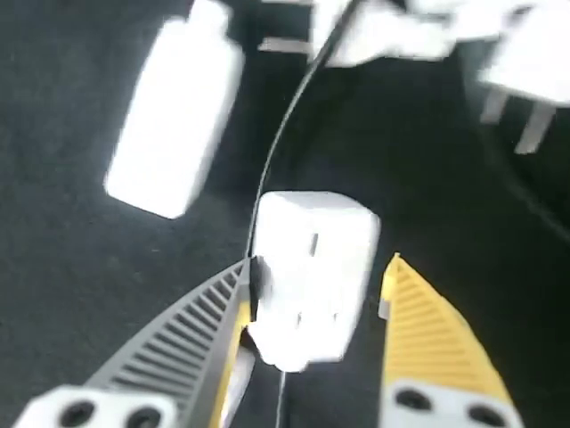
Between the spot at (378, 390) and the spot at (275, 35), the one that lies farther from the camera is the spot at (378, 390).
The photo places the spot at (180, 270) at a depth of 137mm.
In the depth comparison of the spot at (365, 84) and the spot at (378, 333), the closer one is the spot at (365, 84).
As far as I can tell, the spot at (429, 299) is 104mm from the camera.
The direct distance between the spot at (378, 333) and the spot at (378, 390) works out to 23mm.
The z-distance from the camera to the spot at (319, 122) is 121mm.
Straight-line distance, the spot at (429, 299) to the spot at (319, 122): 58mm.
